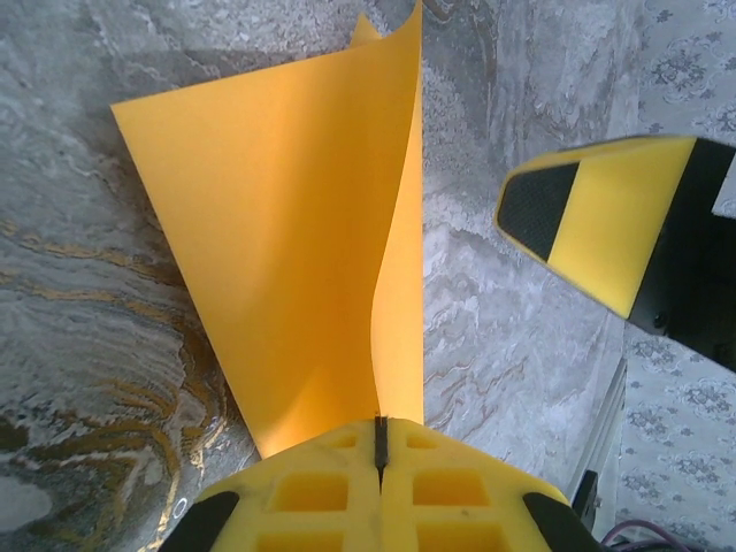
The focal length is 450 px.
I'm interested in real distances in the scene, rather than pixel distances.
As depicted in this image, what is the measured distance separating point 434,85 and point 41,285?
4.92 inches

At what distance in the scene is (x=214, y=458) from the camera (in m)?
0.095

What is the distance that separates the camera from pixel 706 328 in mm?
139

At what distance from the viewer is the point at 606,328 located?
46.3cm

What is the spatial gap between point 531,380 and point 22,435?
25.6 centimetres

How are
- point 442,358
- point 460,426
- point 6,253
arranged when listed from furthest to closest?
point 460,426
point 442,358
point 6,253

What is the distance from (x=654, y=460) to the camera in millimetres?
654

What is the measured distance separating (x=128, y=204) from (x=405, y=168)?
0.199ft

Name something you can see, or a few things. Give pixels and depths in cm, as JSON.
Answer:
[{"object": "paper plane", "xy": [289, 230], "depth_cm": 9.8}]

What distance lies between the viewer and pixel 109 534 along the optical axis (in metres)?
0.079

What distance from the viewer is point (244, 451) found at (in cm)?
10.1

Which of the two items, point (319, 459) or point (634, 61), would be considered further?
point (634, 61)

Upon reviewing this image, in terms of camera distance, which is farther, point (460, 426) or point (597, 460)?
point (597, 460)

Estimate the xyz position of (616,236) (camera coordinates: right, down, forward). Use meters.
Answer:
(0.072, -0.012, 0.133)

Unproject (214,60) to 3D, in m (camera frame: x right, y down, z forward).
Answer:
(-0.030, -0.041, 0.085)

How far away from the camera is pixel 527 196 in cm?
12.5

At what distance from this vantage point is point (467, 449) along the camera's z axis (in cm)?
7.5

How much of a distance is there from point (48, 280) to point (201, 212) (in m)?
0.026
